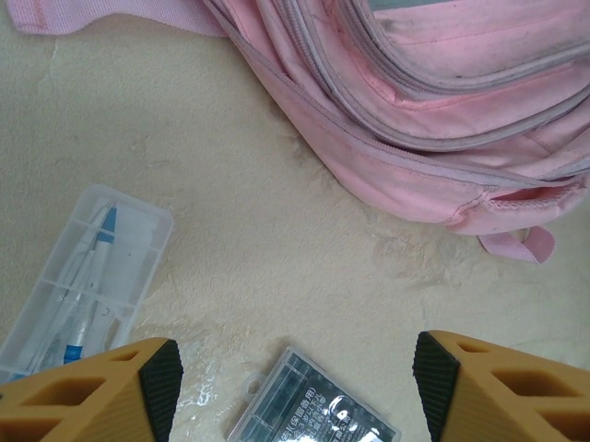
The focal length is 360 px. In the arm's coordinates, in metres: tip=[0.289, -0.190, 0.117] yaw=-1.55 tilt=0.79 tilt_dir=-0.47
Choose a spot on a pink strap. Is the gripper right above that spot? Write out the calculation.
Pink strap: pixel (537, 248)
Spot straight below the gripper: (207, 324)
Offset right in the picture: about 0.245 m
Offset up in the picture: about 0.053 m
Picture right, in the arm's axes = (cos(yaw), sin(yaw)) = (cos(-1.55), sin(-1.55)) = (0.021, -1.000)
Picture up, in the arm's axes = (-sin(yaw), cos(yaw)) = (1.000, 0.021)
Move = offset right * picture right + offset up * picture up = 0.245 * (0.021, -1.000) + 0.053 * (1.000, 0.021) = (0.058, -0.244) m
New position = tip + move = (0.289, -0.190) + (0.058, -0.244) = (0.347, -0.434) m
Length of the move = sqrt(0.058^2 + (-0.244)^2) = 0.251 m
Lined up (within 0.02 m)? 0.251 >= 0.02, so no
